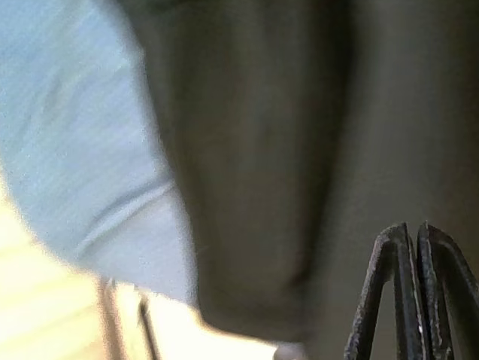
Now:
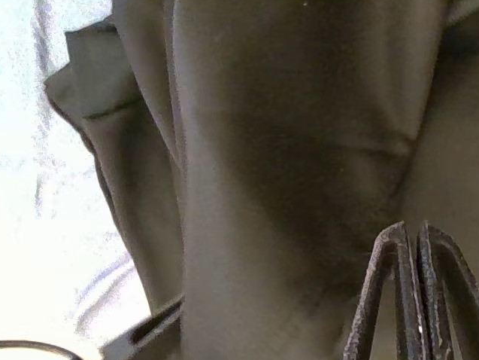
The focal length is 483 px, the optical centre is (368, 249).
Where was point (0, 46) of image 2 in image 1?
out of view
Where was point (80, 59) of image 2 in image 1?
out of view
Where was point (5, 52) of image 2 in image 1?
out of view
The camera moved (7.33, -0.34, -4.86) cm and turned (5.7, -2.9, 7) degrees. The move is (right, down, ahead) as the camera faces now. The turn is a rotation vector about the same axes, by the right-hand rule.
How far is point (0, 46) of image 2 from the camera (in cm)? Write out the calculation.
Match in image 1: out of view, so can't triangulate
Depth by eye ≈ 44.4 cm
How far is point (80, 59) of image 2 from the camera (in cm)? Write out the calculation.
Match in image 1: out of view, so can't triangulate
Depth by eye ≈ 35.3 cm
